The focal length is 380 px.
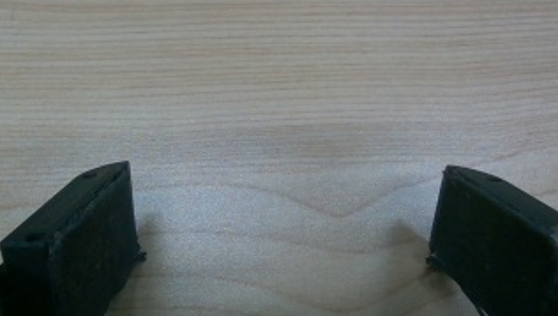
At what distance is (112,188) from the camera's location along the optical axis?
0.074 meters

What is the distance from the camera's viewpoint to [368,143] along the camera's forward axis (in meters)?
0.118

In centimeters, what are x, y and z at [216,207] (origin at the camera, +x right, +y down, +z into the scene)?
(-1.7, 1.4, 10.4)

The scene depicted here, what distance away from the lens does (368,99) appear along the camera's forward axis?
12.6 cm

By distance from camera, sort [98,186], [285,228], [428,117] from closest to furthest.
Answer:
[98,186] < [285,228] < [428,117]

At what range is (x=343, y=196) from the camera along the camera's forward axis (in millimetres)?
108

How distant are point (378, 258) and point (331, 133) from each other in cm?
3.9

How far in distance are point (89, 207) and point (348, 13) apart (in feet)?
0.382

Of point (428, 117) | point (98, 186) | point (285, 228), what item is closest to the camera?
point (98, 186)

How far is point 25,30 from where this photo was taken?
13.1cm

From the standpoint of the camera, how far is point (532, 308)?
0.221ft

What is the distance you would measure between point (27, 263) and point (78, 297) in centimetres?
1.1

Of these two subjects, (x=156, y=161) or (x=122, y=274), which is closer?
(x=122, y=274)

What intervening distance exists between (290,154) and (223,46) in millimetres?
47

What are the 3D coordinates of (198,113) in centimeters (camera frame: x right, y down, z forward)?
(-2.5, -1.4, 11.9)

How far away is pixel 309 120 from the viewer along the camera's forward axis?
0.120 m

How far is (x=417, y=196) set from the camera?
110mm

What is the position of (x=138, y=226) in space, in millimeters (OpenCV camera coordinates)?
(-38, 18, 99)

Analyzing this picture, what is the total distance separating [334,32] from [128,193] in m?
0.094

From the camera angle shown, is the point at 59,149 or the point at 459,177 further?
the point at 59,149

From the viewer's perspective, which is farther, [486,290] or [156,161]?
[156,161]

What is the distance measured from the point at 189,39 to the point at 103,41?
1.19 inches

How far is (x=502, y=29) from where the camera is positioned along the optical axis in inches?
5.71
